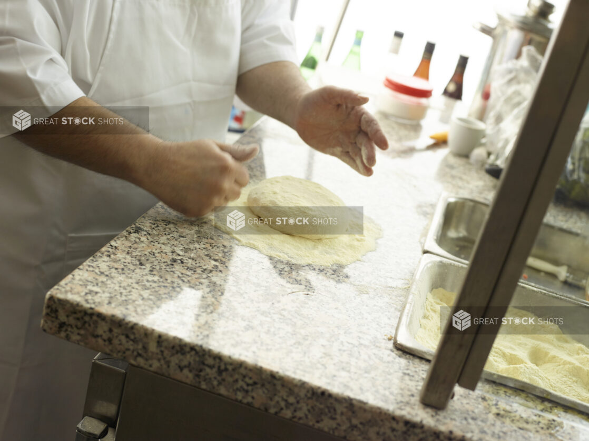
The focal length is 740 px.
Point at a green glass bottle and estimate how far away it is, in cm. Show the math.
Location: (312, 56)
Endpoints: (305, 79), (321, 26)
Size in pixels = sqrt((321 - 305)^2 + (79 - 26)^2) = 55 px
Actual size: about 17.8 cm
Distance = focal length * actual size / size in pixels = 740 * 17.8 / 55 = 239.5 cm
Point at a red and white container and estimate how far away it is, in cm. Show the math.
Location: (404, 98)
Endpoints: (378, 96), (429, 99)
Size in pixels = sqrt((429 - 378)^2 + (99 - 96)^2) = 51 px
Actual size: about 14.4 cm
Distance = focal length * actual size / size in pixels = 740 * 14.4 / 51 = 208.9 cm
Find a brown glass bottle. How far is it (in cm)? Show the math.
Location: (457, 80)
Endpoints: (450, 98), (464, 55)
Size in pixels = sqrt((464 - 450)^2 + (98 - 55)^2) = 45 px
Actual size: about 13.7 cm
Distance = focal length * actual size / size in pixels = 740 * 13.7 / 45 = 225.3 cm
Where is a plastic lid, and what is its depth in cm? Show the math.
Location: (409, 86)
Endpoints: (384, 80), (432, 90)
Size in pixels = sqrt((432 - 384)^2 + (90 - 80)^2) = 49 px
Actual size: about 13.7 cm
Distance = focal length * actual size / size in pixels = 740 * 13.7 / 49 = 206.9 cm
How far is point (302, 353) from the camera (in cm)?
118.7
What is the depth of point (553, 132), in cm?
108.2
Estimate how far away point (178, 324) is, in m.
1.18
